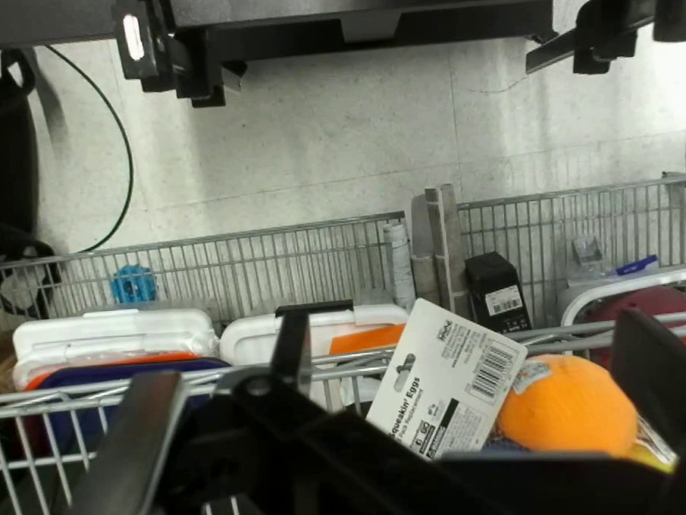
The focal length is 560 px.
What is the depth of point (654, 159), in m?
1.04
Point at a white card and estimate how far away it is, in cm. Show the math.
Location: (454, 366)
Endpoints: (391, 363), (498, 411)
Span in the image = √((498 − 391)² + (411 − 363)²) = 117 px
Actual span ≈ 7.4 cm
Distance from the camera = focal length × actual span ÷ span in the image = 560 × 7.4 ÷ 117 = 35.4 cm
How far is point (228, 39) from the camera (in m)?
0.89
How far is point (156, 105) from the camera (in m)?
1.03
